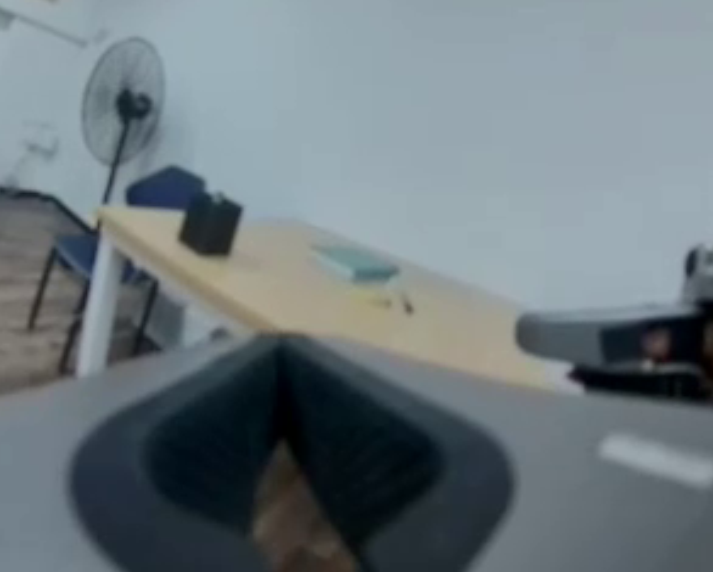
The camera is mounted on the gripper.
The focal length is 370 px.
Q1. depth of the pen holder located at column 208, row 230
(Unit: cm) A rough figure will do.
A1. 68 cm

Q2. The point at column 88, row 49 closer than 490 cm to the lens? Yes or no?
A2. yes

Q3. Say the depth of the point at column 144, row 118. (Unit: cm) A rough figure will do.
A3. 171 cm

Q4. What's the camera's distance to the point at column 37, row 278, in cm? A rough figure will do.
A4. 149 cm

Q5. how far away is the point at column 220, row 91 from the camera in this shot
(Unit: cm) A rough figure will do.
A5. 168 cm

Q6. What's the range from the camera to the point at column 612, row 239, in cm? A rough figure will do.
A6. 124 cm

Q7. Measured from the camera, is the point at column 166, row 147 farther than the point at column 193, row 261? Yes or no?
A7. yes

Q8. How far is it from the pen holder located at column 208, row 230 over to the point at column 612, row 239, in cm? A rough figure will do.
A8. 133 cm

